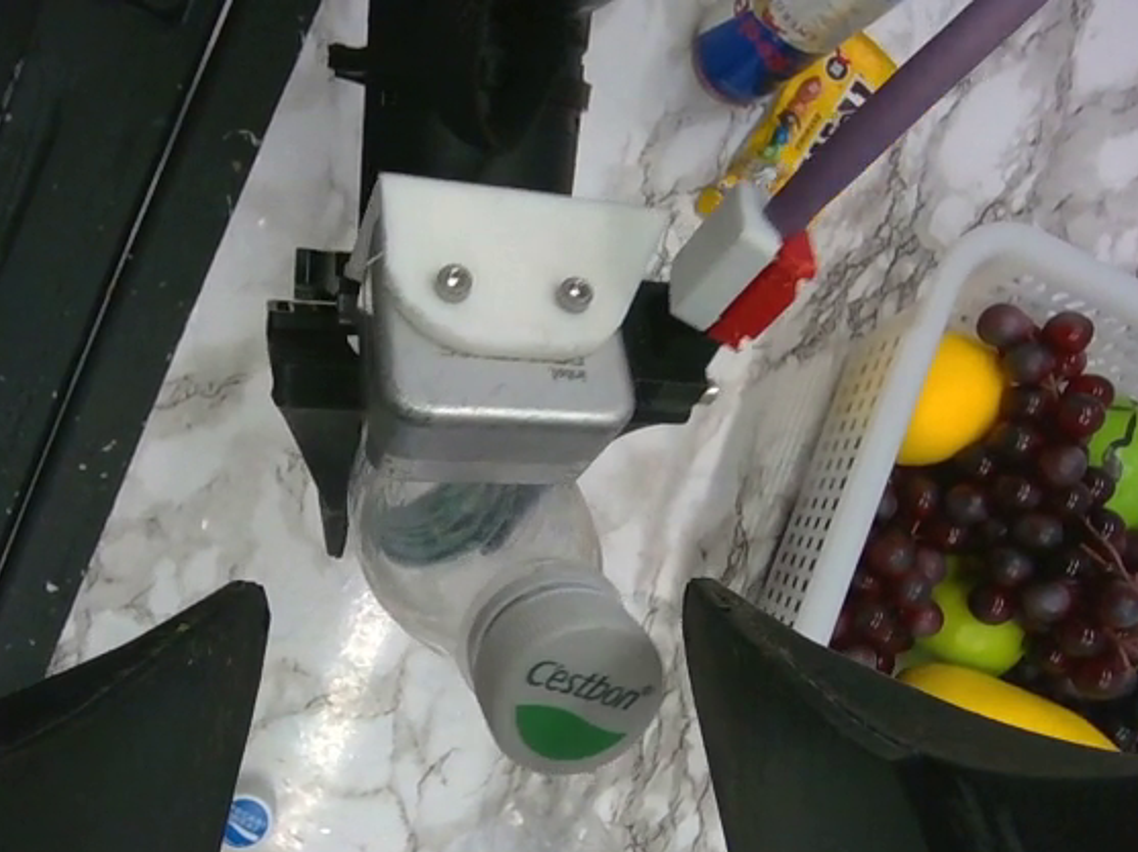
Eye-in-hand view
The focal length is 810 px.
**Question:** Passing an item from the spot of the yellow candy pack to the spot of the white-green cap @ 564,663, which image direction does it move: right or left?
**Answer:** left

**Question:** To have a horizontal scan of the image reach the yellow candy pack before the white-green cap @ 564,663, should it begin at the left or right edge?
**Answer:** right

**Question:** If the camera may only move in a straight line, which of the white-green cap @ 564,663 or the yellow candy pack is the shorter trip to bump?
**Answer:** the white-green cap

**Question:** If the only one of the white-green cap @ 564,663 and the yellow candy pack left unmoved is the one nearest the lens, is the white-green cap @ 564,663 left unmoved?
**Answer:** yes

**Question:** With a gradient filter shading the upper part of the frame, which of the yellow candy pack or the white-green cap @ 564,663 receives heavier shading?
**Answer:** the yellow candy pack

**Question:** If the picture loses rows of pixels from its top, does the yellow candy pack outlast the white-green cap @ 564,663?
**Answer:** no

